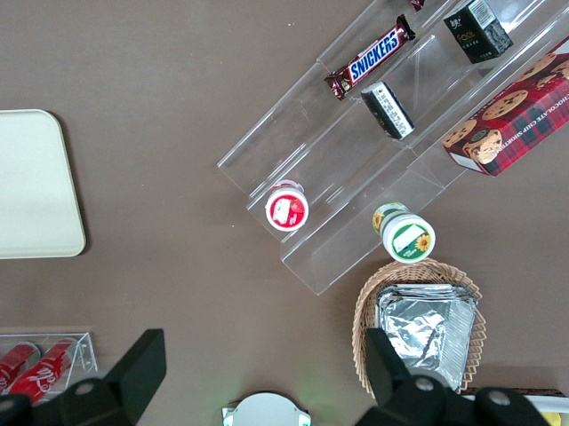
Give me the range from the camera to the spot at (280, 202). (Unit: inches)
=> About 16.2 in.
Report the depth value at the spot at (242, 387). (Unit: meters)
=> Approximately 0.715 m.
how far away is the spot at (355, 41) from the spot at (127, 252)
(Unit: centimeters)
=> Straight line: 52.2 cm.
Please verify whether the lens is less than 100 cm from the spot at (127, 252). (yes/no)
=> Yes
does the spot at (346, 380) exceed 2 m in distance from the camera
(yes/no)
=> No
